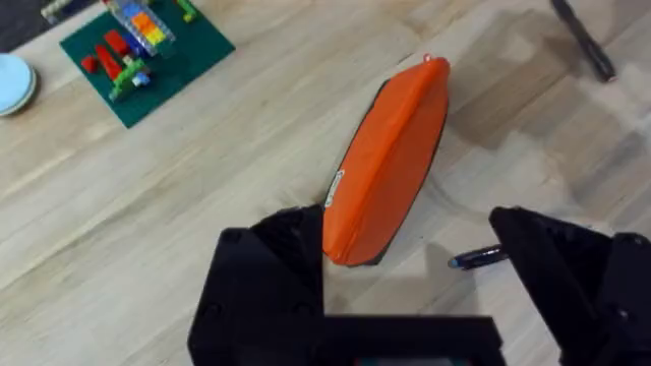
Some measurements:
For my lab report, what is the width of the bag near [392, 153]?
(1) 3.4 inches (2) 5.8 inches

1

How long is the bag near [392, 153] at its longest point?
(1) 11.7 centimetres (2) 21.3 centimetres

2

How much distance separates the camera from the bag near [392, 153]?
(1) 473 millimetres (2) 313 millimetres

2

